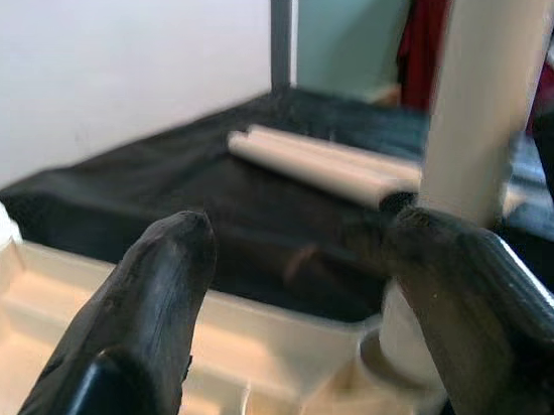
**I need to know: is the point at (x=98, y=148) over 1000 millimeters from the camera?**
Nope.

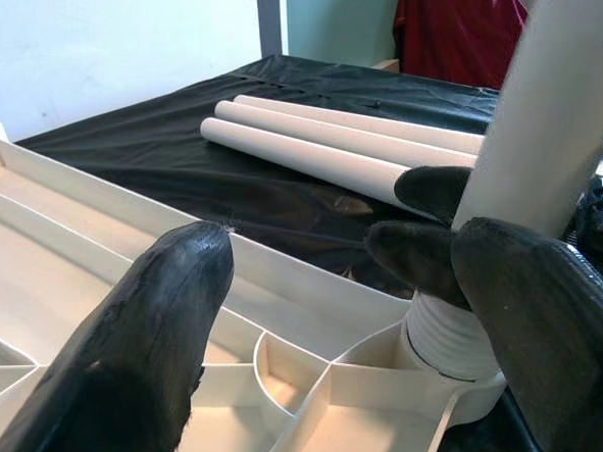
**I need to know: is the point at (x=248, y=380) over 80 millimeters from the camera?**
Yep.

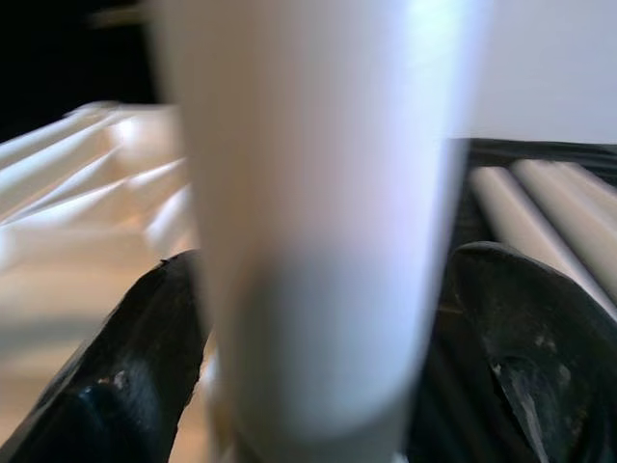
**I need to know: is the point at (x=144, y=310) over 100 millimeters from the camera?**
Nope.

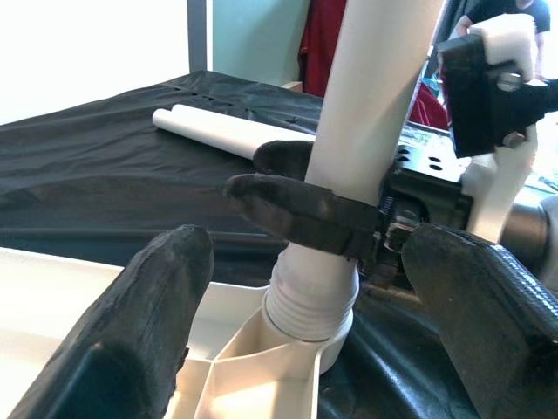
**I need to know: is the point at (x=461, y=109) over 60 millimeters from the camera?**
Yep.

